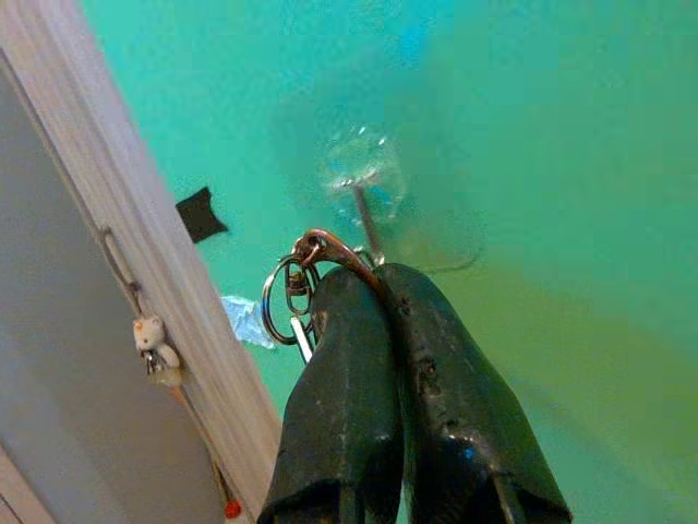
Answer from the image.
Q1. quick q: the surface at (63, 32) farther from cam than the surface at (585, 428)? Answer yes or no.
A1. yes

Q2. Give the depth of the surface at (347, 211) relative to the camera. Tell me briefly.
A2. Close to 13.8 cm.

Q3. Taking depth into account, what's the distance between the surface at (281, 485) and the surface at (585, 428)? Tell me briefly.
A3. Estimated: 10.8 cm.

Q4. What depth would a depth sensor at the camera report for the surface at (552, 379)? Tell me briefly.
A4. About 12.6 cm.

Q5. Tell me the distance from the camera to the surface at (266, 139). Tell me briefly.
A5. Estimated at 14.7 cm.

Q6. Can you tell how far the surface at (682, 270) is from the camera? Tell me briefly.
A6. 9.7 cm, roughly.

